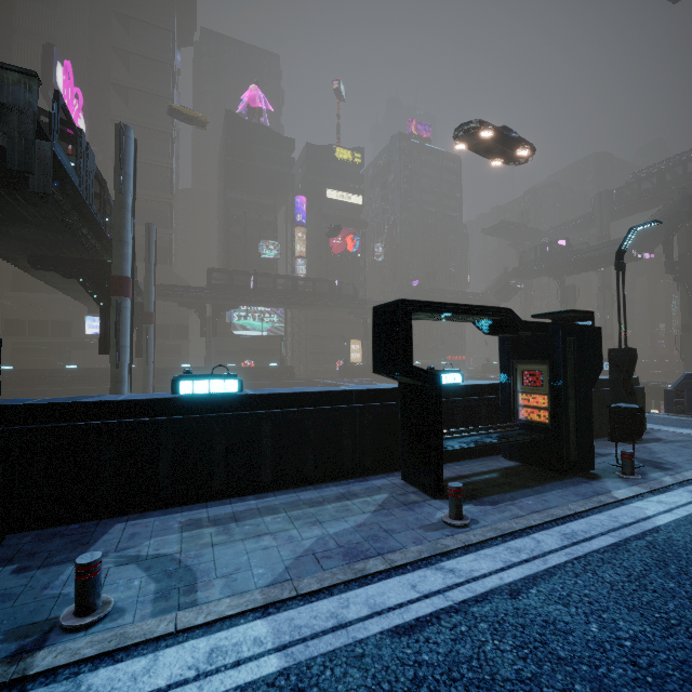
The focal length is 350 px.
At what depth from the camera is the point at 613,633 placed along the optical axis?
338cm

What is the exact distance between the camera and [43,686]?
2.89 m

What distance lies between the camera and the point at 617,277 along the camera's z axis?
1136 centimetres

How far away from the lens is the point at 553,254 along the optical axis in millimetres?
53688

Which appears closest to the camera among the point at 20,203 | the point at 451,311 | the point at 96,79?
the point at 451,311

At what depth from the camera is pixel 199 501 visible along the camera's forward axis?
21.4 feet

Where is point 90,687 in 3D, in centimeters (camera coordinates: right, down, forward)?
(-211, 281, 285)

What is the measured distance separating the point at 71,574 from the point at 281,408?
13.1 feet

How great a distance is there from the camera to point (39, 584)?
417 cm

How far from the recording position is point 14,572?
4414 mm

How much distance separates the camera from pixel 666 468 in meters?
8.42

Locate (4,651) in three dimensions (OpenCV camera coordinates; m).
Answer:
(-3.16, 2.83, 3.21)

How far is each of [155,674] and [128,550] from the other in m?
2.42

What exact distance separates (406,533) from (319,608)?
6.54ft

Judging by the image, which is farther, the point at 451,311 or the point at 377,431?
the point at 377,431

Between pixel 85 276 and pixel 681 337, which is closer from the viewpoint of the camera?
pixel 85 276

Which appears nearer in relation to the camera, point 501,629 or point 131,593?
point 501,629

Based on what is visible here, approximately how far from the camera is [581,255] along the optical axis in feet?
164

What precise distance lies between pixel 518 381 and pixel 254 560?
295 inches

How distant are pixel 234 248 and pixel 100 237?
144 ft

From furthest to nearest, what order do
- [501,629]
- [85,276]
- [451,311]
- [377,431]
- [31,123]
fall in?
[85,276], [31,123], [377,431], [451,311], [501,629]

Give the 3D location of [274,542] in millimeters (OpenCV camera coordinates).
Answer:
(-1063, 2900, 5113)

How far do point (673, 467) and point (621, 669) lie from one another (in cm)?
792
